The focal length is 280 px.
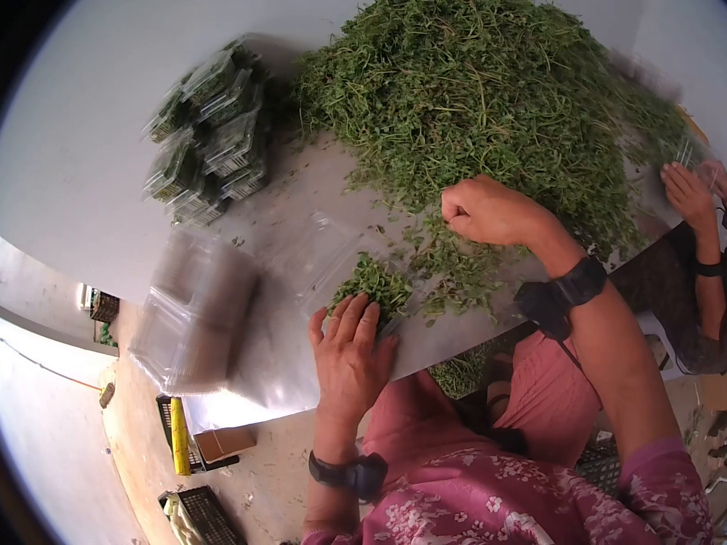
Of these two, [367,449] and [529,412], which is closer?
[529,412]

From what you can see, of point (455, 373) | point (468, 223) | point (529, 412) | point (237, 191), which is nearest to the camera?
point (468, 223)

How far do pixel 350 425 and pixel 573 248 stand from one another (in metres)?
0.301

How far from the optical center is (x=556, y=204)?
1.033 feet

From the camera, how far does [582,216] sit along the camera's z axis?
1.062ft

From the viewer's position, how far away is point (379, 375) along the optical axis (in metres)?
0.304

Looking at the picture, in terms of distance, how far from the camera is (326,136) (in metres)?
0.538

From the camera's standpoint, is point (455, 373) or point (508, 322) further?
point (455, 373)

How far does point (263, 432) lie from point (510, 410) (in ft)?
4.259

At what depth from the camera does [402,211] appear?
423mm

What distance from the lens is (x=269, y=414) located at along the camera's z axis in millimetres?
378

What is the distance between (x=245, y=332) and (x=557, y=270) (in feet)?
1.451

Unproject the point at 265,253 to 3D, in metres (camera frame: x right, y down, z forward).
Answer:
(-0.174, -0.035, 0.473)

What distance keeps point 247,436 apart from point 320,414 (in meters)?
1.273

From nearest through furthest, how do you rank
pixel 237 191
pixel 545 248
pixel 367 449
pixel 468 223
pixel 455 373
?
1. pixel 545 248
2. pixel 468 223
3. pixel 367 449
4. pixel 237 191
5. pixel 455 373

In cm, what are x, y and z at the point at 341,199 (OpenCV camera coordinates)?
(-3.9, -12.3, 46.4)

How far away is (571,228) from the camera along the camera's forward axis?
32.3cm

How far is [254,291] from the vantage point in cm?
45.0

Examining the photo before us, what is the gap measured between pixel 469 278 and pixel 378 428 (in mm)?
335

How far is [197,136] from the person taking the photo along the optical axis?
0.493 meters

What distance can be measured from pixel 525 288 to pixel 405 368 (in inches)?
7.30

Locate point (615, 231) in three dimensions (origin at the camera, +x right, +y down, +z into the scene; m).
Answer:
(0.394, -0.071, 0.303)

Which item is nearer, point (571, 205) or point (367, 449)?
point (571, 205)
